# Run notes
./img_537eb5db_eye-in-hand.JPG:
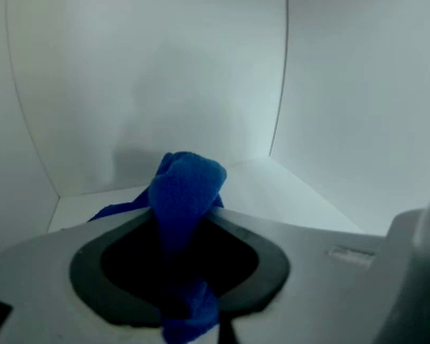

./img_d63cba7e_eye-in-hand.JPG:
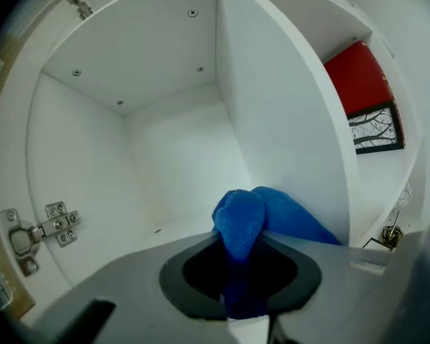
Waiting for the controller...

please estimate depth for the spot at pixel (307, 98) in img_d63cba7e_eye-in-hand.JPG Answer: roughly 5.4 centimeters
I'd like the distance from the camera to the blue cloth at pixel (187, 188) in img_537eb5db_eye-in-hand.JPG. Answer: roughly 9.9 centimeters
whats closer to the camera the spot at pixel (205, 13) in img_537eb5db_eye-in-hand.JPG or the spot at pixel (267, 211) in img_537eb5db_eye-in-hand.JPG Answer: the spot at pixel (205, 13) in img_537eb5db_eye-in-hand.JPG
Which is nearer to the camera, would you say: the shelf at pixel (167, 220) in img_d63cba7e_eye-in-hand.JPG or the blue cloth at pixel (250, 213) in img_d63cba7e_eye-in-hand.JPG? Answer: the blue cloth
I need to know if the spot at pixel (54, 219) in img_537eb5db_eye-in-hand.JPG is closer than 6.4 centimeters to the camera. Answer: nope
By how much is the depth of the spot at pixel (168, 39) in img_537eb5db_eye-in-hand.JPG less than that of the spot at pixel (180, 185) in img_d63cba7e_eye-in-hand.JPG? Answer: 20.4 centimeters
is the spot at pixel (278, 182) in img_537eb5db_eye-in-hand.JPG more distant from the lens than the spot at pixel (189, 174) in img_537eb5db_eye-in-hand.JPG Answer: yep
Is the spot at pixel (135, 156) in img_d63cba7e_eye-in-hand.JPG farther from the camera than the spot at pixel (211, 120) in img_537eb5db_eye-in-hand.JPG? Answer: yep
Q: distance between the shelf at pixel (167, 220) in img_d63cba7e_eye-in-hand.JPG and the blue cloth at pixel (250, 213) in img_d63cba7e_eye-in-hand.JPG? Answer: roughly 28.1 centimeters
